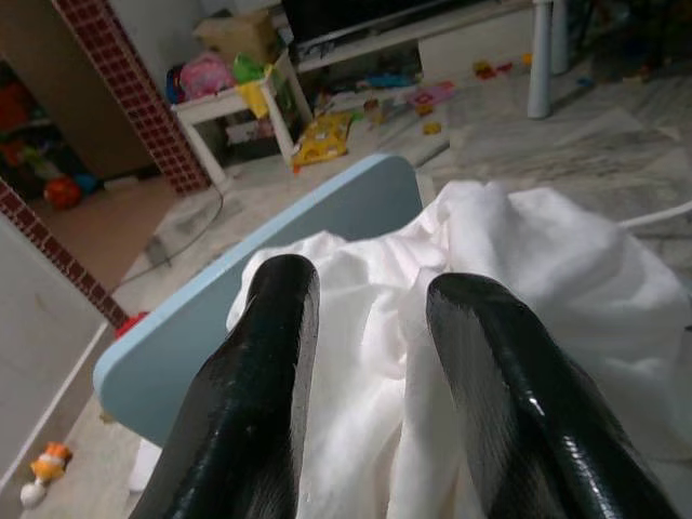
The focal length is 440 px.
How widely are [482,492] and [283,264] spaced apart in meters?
0.055

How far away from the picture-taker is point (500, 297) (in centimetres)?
7.9

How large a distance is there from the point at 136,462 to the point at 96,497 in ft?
0.338

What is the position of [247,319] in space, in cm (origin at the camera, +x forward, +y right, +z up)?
(7.1, -1.7, -1.0)

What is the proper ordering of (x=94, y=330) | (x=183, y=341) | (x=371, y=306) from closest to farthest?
(x=371, y=306) < (x=183, y=341) < (x=94, y=330)

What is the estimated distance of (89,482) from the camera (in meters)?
1.043

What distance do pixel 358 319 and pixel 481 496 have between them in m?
0.114

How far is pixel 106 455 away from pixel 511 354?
1287 millimetres

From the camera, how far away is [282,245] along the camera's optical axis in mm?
390

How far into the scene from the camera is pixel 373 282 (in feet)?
0.664

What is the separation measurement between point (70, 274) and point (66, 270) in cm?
1.6

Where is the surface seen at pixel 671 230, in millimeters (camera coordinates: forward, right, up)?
(1085, 791, 70)

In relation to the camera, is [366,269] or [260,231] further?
[260,231]

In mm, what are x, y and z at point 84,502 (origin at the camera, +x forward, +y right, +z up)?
(1009, -608, -557)

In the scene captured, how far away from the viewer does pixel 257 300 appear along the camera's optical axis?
77 millimetres

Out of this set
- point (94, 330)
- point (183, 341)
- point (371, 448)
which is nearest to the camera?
point (371, 448)

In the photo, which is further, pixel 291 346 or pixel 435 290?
pixel 435 290

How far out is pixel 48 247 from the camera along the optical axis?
1.165 metres

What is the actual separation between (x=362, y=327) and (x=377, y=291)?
1.8cm

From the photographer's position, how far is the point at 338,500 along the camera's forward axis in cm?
13.8

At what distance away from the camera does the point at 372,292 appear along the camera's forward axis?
19.1 cm

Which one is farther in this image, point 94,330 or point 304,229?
point 94,330

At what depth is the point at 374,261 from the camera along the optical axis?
21.8 cm
